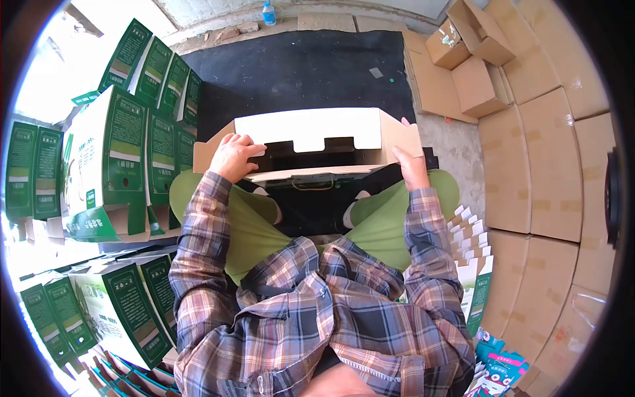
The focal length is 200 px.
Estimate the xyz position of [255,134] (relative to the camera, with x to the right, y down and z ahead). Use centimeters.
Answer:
(-13.2, -14.7, 44.5)

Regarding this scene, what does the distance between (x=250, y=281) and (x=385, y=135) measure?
447 millimetres

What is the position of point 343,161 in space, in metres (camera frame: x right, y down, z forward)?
(0.119, -0.138, 0.761)

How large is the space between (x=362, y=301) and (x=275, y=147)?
64.6cm

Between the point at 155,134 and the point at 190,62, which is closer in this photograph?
the point at 155,134

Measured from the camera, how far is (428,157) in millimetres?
789

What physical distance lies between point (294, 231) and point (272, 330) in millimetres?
559

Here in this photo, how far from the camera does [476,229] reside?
2.350 ft

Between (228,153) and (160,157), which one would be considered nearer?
(228,153)

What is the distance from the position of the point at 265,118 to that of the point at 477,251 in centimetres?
101.4

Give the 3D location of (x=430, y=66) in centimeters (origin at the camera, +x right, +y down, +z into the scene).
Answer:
(58.8, -64.8, 72.1)

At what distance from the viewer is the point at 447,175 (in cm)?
37.9

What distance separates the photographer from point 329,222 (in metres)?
0.878

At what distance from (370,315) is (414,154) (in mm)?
298

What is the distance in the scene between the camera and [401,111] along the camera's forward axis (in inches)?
31.52

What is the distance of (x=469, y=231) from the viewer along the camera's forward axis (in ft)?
2.375

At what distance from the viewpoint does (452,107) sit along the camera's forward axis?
747mm

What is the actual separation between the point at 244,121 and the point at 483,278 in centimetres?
116.6

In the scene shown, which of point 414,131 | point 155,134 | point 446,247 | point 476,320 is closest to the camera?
point 446,247

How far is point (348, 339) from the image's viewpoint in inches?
6.91

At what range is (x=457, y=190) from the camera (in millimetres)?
390

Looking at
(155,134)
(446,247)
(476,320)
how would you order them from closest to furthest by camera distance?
(446,247) < (155,134) < (476,320)

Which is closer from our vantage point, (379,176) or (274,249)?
(274,249)
